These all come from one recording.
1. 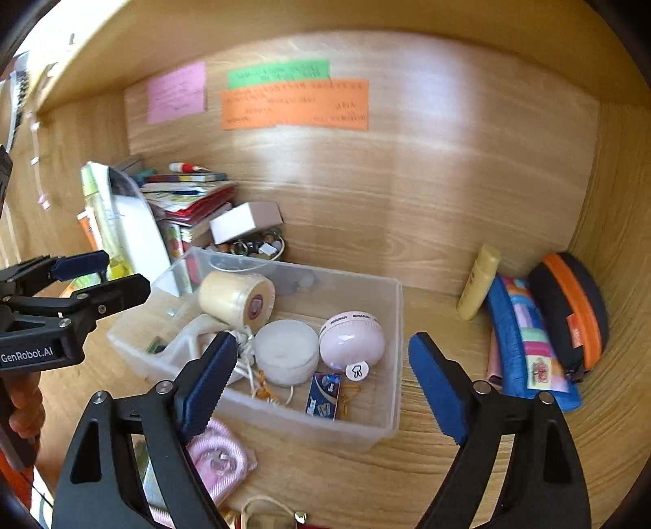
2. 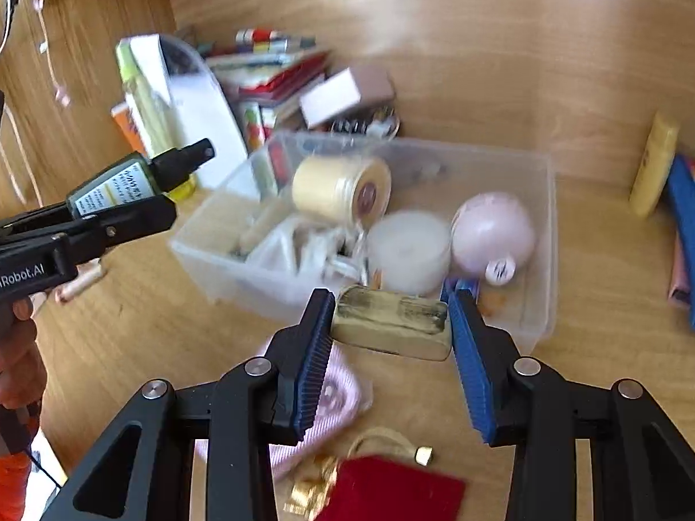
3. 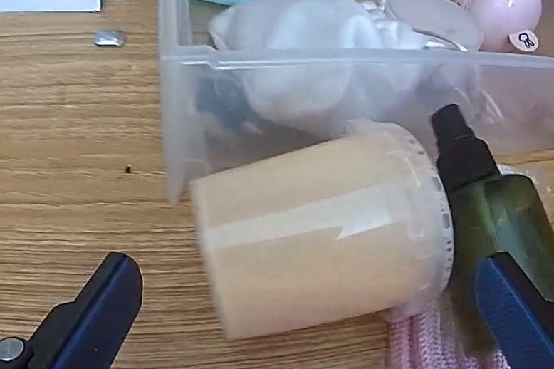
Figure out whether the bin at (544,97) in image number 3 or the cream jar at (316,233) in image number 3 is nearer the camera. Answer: I'd say the cream jar.
